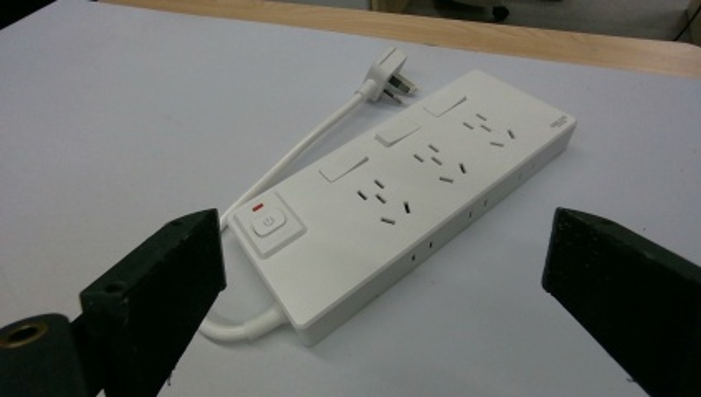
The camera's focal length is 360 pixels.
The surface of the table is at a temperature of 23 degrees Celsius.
Let me know the depth of the plug at (386, 78). Answer in centimeters. Number only. Answer: 27.3
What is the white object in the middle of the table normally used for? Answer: Powering several electrical devices
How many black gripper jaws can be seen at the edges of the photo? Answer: Two
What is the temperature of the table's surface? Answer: The table's surface is at 23 degrees Celsius.
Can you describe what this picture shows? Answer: A white power strip with its cable and plug lies on a pale tabletop between two black gripper jaws.
